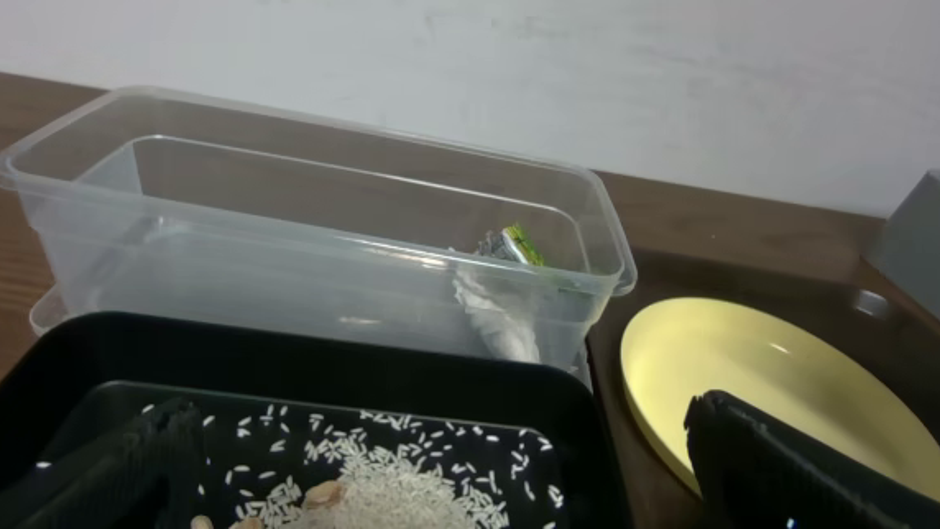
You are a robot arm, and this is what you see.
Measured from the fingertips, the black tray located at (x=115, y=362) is 24.2 cm away.
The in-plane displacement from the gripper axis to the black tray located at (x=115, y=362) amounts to 16.6 cm left and 10.4 cm down.
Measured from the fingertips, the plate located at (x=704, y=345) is 33.9 cm away.
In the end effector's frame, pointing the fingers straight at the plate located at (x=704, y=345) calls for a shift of 18.5 cm right and 16.4 cm down.
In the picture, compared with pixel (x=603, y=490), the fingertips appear higher.
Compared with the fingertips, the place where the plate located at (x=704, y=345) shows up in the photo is higher.
